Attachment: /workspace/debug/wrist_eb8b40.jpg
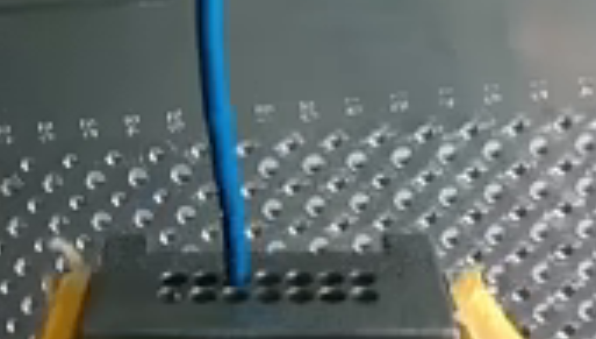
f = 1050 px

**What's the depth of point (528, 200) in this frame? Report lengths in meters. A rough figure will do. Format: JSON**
{"answer_m": 0.48}

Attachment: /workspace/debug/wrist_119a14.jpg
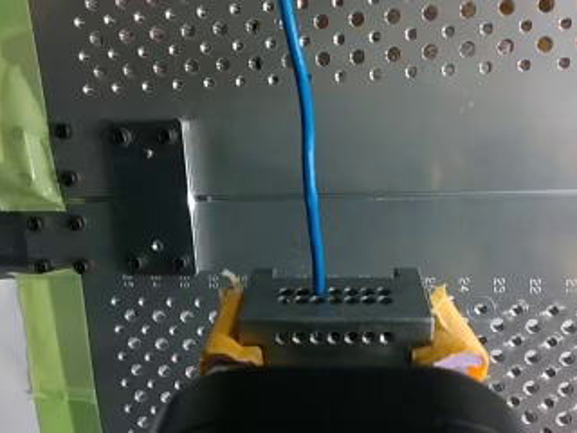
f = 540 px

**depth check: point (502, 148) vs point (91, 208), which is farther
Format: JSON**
{"answer": "point (91, 208)"}

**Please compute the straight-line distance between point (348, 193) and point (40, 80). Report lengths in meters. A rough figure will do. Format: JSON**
{"answer_m": 0.21}

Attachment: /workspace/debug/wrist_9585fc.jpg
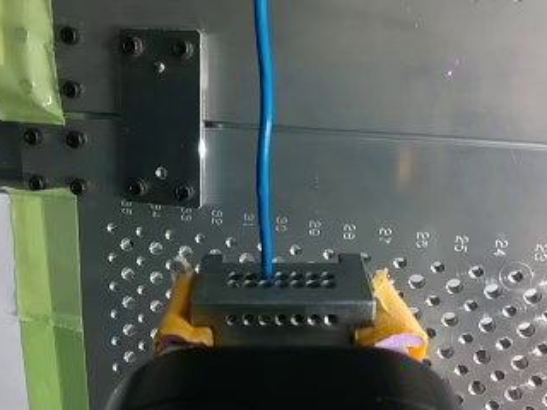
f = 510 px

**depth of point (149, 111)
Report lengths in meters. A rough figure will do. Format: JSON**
{"answer_m": 0.30}

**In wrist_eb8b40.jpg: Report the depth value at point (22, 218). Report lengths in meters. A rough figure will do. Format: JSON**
{"answer_m": 0.48}

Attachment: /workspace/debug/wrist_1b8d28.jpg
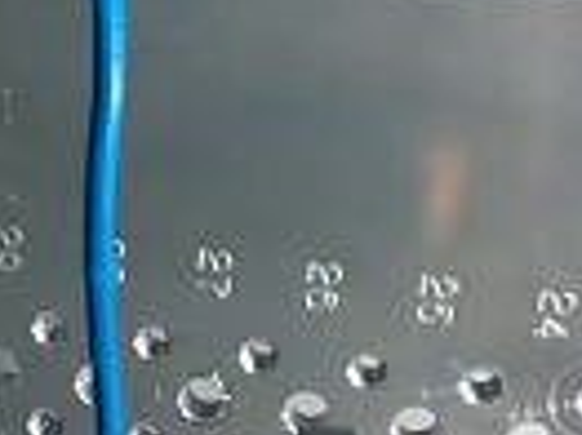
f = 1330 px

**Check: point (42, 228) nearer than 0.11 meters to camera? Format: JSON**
{"answer": false}

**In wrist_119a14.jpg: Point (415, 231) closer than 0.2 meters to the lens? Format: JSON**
{"answer": false}

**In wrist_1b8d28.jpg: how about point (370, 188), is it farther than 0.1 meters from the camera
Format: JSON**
{"answer": true}

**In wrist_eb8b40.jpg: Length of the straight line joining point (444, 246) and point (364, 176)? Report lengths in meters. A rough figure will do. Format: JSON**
{"answer_m": 0.05}

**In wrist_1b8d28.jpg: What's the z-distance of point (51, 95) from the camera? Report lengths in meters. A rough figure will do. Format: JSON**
{"answer_m": 0.24}

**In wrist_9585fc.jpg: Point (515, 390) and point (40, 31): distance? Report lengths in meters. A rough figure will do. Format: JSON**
{"answer_m": 0.34}

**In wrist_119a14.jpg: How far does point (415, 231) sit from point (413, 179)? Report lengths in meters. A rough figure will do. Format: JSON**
{"answer_m": 0.03}

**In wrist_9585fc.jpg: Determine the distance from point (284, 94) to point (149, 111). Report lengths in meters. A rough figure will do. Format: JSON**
{"answer_m": 0.08}

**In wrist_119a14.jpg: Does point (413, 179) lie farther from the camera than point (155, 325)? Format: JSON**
{"answer": false}

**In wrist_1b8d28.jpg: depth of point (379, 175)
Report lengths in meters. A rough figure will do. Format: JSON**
{"answer_m": 0.24}

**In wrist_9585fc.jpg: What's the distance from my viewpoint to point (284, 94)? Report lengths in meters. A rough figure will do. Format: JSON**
{"answer_m": 0.28}

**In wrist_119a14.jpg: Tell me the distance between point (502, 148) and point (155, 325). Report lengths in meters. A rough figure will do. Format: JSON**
{"answer_m": 0.25}

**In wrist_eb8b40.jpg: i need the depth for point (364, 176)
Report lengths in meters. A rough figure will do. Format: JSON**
{"answer_m": 0.47}

